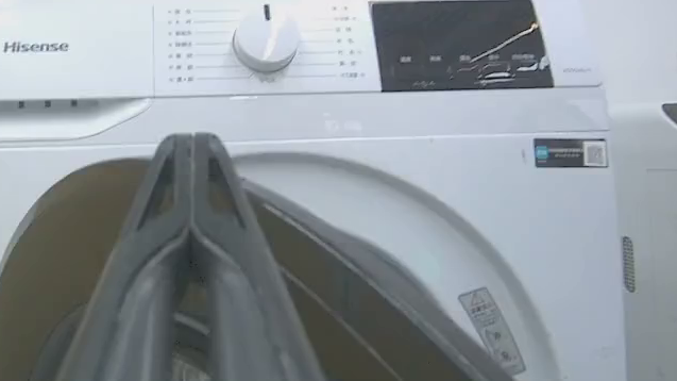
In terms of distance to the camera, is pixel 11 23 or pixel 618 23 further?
pixel 618 23

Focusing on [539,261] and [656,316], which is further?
[656,316]

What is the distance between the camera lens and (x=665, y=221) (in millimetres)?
819

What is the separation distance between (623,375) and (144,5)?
0.522m

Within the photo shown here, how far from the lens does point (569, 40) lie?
1.686ft

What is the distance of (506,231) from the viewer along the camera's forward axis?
494mm

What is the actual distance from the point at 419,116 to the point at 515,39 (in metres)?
0.117

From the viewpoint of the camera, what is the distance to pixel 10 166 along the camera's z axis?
0.381 metres

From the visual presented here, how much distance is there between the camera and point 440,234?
492 mm

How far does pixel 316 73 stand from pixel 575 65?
23.3cm

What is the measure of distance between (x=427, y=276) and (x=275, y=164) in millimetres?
161

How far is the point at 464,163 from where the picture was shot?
1.590ft

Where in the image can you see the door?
[377, 344]

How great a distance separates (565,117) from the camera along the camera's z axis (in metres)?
0.506

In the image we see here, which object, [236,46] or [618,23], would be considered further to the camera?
[618,23]

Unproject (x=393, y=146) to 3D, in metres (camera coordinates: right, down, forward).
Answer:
(0.044, -0.038, 0.469)

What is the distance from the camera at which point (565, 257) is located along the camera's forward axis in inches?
19.98

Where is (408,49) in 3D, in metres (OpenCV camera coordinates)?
(0.060, -0.124, 0.476)
